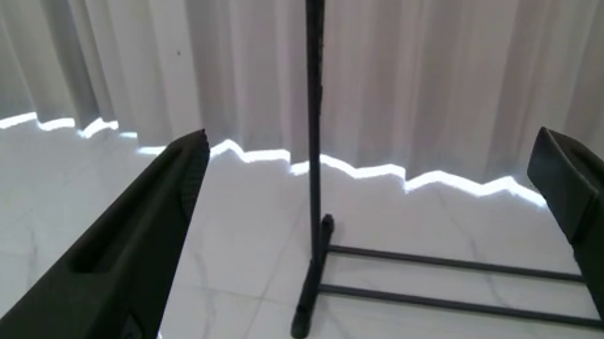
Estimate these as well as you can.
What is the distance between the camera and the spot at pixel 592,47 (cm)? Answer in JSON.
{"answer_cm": 115.8}
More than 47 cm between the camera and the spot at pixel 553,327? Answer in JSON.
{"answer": true}
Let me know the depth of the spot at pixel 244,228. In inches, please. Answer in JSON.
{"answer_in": 48.5}
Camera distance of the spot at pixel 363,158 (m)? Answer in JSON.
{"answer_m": 1.502}
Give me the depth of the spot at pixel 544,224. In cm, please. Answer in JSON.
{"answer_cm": 123.3}
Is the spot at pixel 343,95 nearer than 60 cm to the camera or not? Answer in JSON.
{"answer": false}
